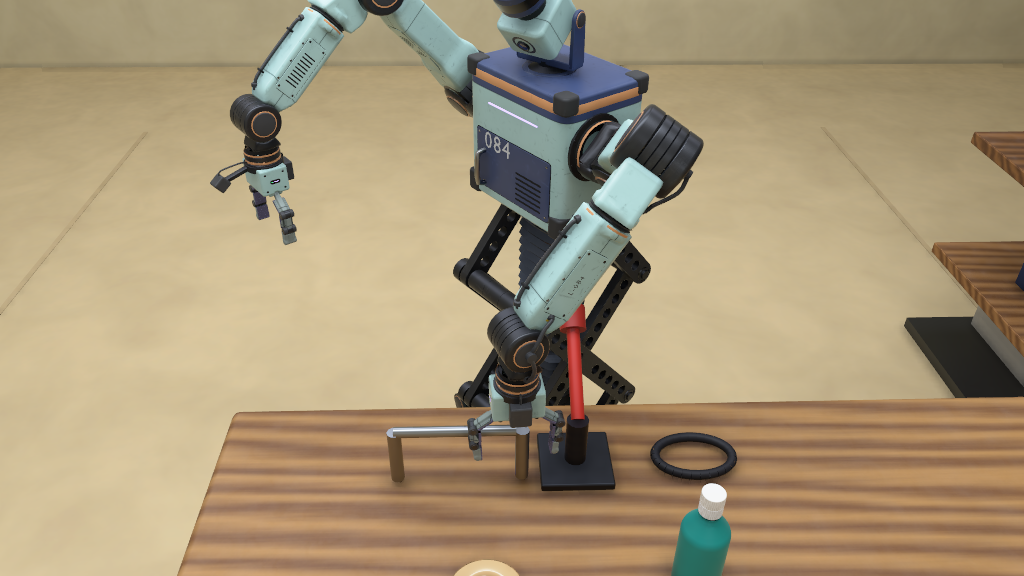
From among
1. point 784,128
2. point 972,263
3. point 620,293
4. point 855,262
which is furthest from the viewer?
point 784,128

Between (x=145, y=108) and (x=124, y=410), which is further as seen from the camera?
(x=145, y=108)

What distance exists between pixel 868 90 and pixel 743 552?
4.623 metres

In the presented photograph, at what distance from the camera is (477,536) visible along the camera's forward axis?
1.223 m

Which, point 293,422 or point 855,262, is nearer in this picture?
point 293,422

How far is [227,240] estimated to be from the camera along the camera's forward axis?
3538mm

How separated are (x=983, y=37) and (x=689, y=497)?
17.782ft

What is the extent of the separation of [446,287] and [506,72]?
1849 mm

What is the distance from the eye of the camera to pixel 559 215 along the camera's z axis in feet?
4.889

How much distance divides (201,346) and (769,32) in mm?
4176

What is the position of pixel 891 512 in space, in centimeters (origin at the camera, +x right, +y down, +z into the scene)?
(59.6, 35.3, 126.8)

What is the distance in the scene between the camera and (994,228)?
3.683 meters

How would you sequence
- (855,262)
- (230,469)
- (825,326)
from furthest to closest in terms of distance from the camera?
(855,262) → (825,326) → (230,469)

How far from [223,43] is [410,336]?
10.614 ft

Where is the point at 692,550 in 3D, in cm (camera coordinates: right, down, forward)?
(24.2, 35.2, 108.3)

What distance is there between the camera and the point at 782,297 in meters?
3.220

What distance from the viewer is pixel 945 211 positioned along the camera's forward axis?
3.810 m

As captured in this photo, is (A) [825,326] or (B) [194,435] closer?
(B) [194,435]

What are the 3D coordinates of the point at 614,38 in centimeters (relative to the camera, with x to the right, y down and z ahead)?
(67.6, -164.6, 532.6)

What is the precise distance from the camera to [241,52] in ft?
17.342

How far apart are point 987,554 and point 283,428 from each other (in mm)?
1137

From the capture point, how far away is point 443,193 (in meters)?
3.913

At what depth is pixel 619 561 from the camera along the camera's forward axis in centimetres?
118.9
